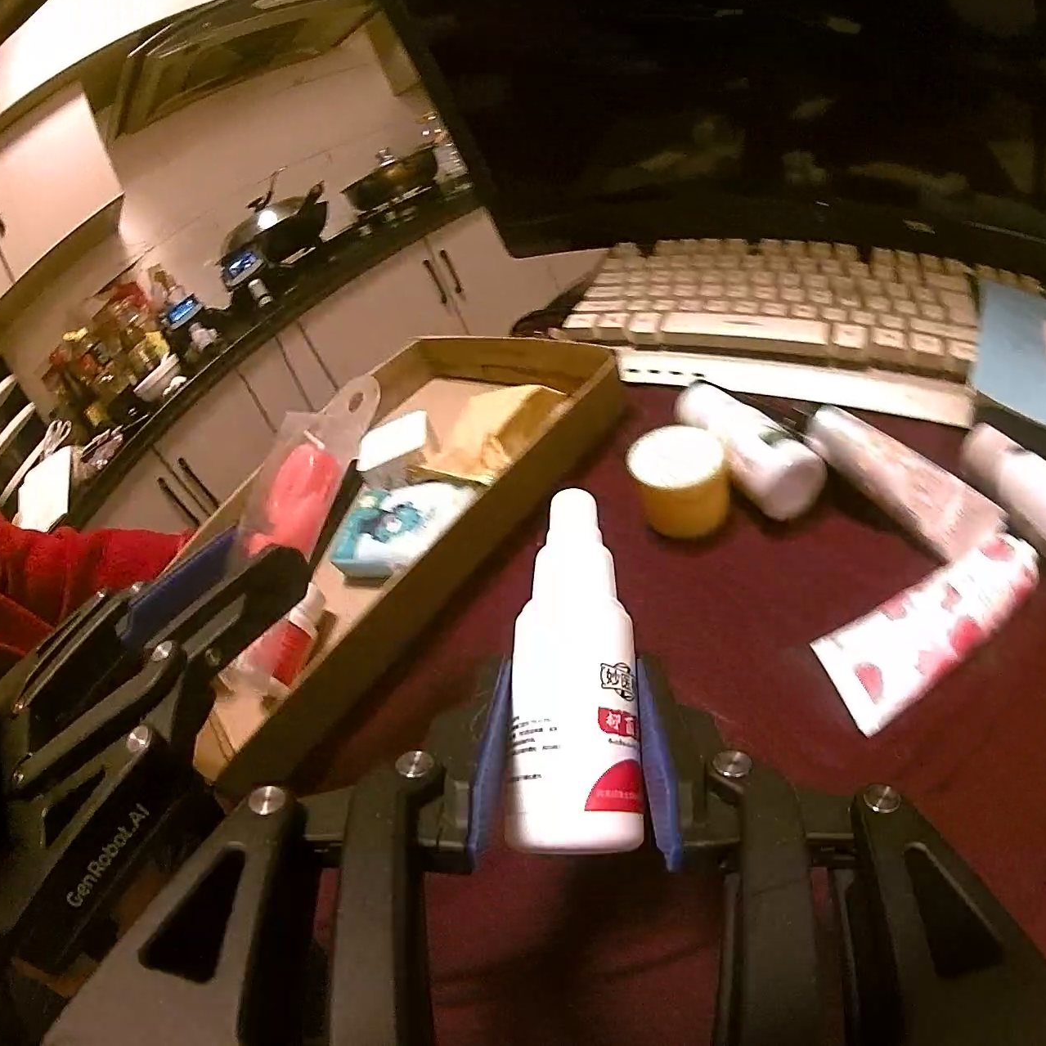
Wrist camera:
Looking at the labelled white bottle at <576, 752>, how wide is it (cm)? 2.7 cm
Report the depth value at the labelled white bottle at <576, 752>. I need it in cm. 9.4 cm
